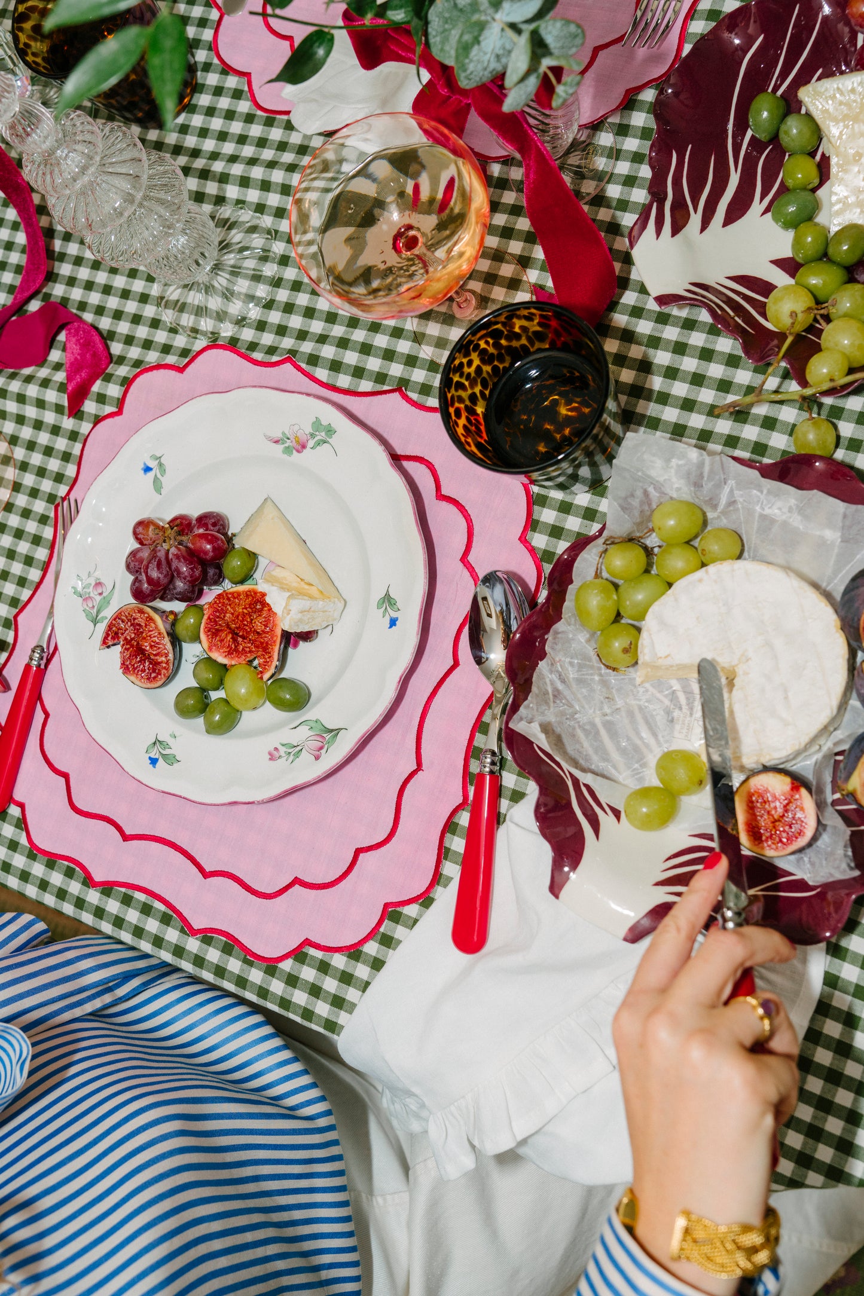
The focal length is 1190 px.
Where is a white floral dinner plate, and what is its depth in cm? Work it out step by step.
Pixel: (332, 528)
Edges: (192, 800), (305, 396)
Size in pixels = √((305 − 192)² + (800 − 396)²) = 420 px
Real size ≈ 25.0 cm
Depth = focal length × real size / size in pixels = 1190 × 25.0 / 420 = 70.8 cm
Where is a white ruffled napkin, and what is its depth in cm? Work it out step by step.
Pixel: (515, 1025)
Edges: (351, 1064), (821, 951)
Size in pixels = √((821 − 351)² + (1064 − 951)²) = 483 px
Real size ≈ 26.2 cm
Depth = focal length × real size / size in pixels = 1190 × 26.2 / 483 = 64.6 cm
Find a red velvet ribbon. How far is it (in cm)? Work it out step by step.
Pixel: (540, 168)
Edges: (346, 11), (613, 296)
Size in pixels = √((613 − 346)² + (296 − 11)²) = 391 px
Real size ≈ 21.4 cm
Depth = focal length × real size / size in pixels = 1190 × 21.4 / 391 = 65.1 cm
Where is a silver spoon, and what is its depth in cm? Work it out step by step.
Pixel: (487, 782)
Edges: (469, 953), (500, 572)
Size in pixels = √((500 − 469)² + (953 − 572)²) = 382 px
Real size ≈ 21.4 cm
Depth = focal length × real size / size in pixels = 1190 × 21.4 / 382 = 66.7 cm
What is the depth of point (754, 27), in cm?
61.7
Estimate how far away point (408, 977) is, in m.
0.678
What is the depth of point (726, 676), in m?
0.613
